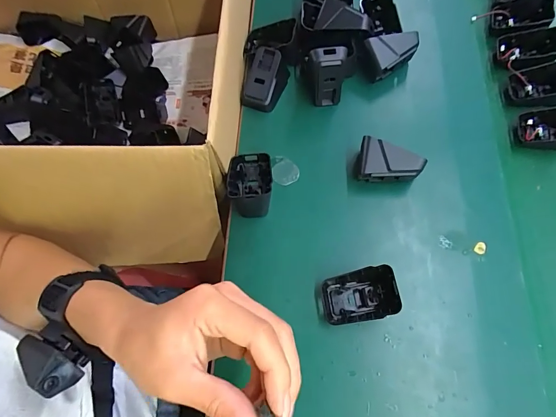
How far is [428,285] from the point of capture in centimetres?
33.9

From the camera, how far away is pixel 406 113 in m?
0.43

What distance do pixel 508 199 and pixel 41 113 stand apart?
0.67 meters

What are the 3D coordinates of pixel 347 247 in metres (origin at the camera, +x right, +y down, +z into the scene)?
(0.073, 0.040, 0.363)

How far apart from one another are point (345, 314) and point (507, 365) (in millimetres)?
155

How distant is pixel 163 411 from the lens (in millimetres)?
399

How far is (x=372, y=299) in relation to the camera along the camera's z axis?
0.33 metres

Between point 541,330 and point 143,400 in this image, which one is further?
point 143,400

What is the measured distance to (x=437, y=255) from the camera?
348 millimetres

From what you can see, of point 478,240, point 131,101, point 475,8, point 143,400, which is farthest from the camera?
point 131,101

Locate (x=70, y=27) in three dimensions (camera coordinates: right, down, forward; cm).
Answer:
(-35.4, -31.0, 63.6)

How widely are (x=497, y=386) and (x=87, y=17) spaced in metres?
0.80

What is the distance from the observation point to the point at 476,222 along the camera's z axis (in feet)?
1.18

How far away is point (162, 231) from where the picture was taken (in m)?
0.39

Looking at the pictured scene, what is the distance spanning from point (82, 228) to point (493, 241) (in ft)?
1.41

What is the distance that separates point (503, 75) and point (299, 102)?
0.856 ft

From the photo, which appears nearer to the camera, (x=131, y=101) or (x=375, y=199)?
(x=375, y=199)

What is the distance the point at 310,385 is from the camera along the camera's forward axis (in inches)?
12.28

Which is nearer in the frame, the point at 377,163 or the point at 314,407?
the point at 314,407

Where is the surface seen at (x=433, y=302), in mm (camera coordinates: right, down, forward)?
(152, 91, 332)

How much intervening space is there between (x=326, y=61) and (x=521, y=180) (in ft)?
0.83

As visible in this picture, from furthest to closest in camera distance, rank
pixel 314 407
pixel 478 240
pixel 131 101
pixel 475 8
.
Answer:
1. pixel 131 101
2. pixel 475 8
3. pixel 478 240
4. pixel 314 407

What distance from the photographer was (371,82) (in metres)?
0.43
